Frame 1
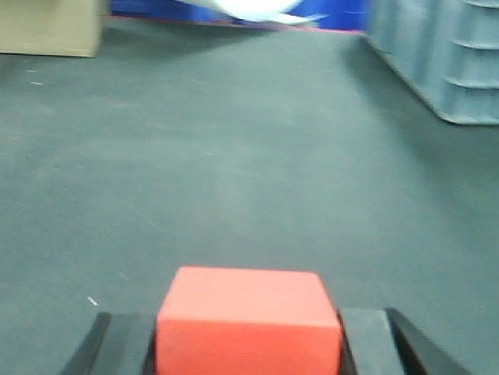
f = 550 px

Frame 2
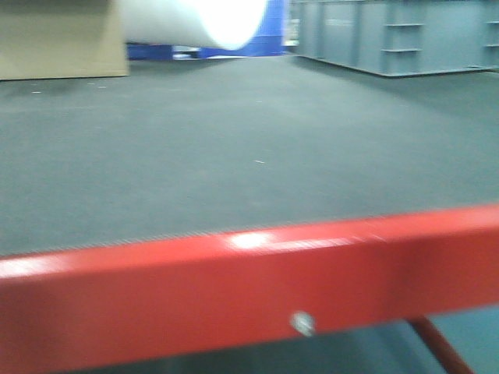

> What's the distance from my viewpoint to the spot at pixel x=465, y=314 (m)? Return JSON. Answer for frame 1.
{"value_m": 0.53}
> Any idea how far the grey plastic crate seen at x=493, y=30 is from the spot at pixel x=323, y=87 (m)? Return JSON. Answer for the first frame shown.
{"value_m": 0.31}
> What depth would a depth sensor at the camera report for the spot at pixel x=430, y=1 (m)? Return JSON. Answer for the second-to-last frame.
{"value_m": 1.00}
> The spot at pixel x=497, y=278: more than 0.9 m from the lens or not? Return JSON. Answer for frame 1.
{"value": false}
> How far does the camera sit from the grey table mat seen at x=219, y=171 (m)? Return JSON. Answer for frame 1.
{"value_m": 0.76}
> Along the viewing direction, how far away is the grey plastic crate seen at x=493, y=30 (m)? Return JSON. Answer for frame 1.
{"value_m": 0.86}
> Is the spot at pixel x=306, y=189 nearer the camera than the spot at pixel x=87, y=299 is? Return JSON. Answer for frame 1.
{"value": false}
